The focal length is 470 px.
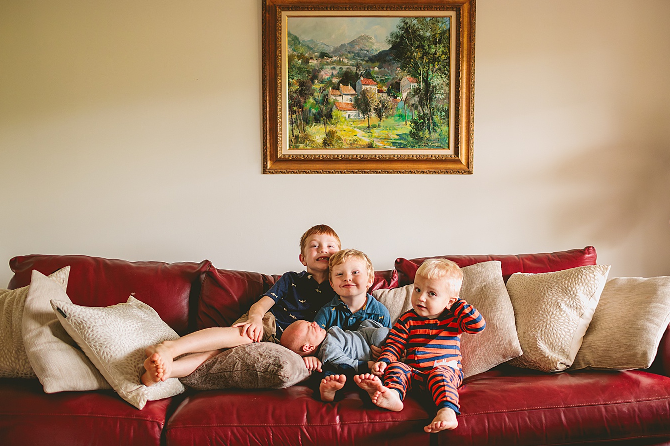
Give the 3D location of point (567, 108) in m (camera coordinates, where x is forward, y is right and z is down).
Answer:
(2.64, 1.30, -0.64)

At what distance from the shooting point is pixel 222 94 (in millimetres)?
2601

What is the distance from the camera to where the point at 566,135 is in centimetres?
265

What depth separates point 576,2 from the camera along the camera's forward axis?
261 cm

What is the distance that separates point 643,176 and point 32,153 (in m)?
3.41

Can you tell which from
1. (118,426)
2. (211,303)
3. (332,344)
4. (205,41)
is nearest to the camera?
(118,426)

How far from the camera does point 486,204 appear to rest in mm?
2662

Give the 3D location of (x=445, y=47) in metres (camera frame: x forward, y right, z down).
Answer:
(2.60, 0.61, -0.97)

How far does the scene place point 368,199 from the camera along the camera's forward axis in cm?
265

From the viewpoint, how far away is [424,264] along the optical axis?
68.2 inches

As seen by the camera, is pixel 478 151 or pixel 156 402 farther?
pixel 478 151

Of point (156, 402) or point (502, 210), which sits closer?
point (156, 402)

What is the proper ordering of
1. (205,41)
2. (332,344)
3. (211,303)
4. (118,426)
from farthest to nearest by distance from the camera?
(205,41), (211,303), (332,344), (118,426)

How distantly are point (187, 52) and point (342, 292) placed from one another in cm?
161

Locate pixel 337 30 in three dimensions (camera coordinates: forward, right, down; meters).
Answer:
(2.60, 0.01, -1.06)

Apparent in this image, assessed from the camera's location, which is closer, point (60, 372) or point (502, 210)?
point (60, 372)

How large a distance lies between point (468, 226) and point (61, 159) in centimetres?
230

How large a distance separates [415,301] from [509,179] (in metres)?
1.26

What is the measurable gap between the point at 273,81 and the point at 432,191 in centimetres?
107

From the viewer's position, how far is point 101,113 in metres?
2.59

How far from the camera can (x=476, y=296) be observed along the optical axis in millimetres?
2033

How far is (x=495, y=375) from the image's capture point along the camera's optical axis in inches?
74.1

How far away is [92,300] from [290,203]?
1.09 meters
